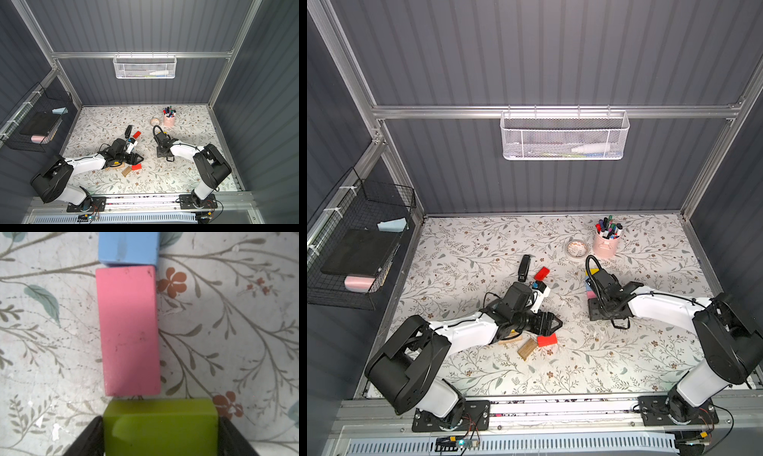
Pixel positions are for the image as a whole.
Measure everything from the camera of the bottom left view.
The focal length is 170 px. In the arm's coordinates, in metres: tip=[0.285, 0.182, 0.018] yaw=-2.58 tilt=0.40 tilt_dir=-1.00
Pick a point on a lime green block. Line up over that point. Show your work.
Lime green block: at (160, 435)
Going straight down, the gripper lands at: (163, 426)
Offset right in the image ~ -0.002 m
Offset up in the image ~ -0.001 m
Image right, in the arm's axes = (cos(yaw), sin(yaw)) = (cos(-2.58), sin(-2.58)) = (-0.846, -0.533)
Image up, in the arm's axes = (-sin(yaw), cos(yaw)) = (0.533, -0.846)
Move = offset right * image right + offset up * image up = -0.002 * (-0.846, -0.533) + (-0.001) * (0.533, -0.846) = (0.001, 0.002) m
Target = tip + move = (0.285, 0.182) + (0.001, 0.002) = (0.286, 0.184) m
Distance to move = sqrt(0.001**2 + 0.002**2) = 0.002 m
Already lined up (within 0.02 m)? 0.002 < 0.02, so yes
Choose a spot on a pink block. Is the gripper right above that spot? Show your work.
Pink block: at (129, 331)
Going straight down, the gripper lands at: (163, 426)
Offset right in the image ~ -0.018 m
Offset up in the image ~ 0.049 m
Image right, in the arm's axes = (cos(yaw), sin(yaw)) = (cos(-2.58), sin(-2.58)) = (-0.846, -0.533)
Image up, in the arm's axes = (-sin(yaw), cos(yaw)) = (0.533, -0.846)
Move = offset right * image right + offset up * image up = -0.018 * (-0.846, -0.533) + 0.049 * (0.533, -0.846) = (0.041, -0.032) m
Target = tip + move = (0.285, 0.182) + (0.041, -0.032) = (0.326, 0.150) m
Distance to move = sqrt(0.041**2 + (-0.032)**2) = 0.052 m
Lined up (within 0.02 m)? 0.052 >= 0.02, so no
